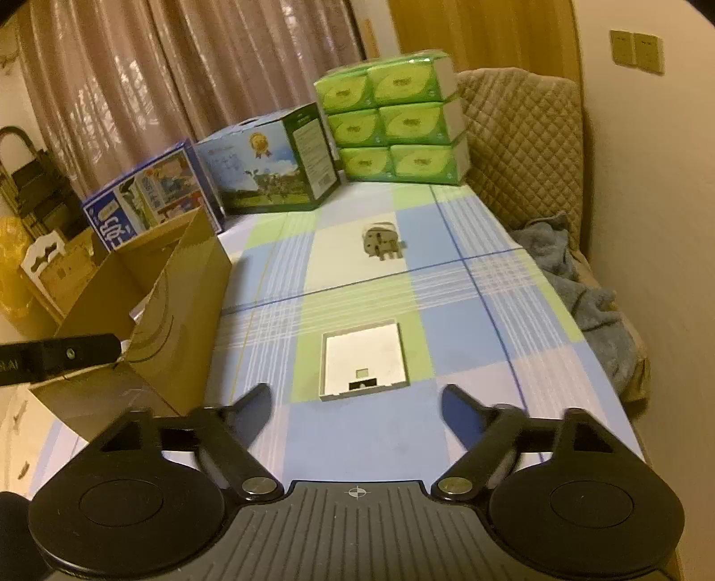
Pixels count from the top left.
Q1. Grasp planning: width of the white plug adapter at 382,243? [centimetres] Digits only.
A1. 5.2

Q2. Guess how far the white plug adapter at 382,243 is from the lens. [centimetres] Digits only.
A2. 47.2

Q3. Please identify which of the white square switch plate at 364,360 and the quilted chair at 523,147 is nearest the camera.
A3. white square switch plate

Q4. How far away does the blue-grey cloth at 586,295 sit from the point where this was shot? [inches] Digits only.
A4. 24.5

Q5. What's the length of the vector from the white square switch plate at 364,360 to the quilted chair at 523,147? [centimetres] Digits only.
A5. 68.7

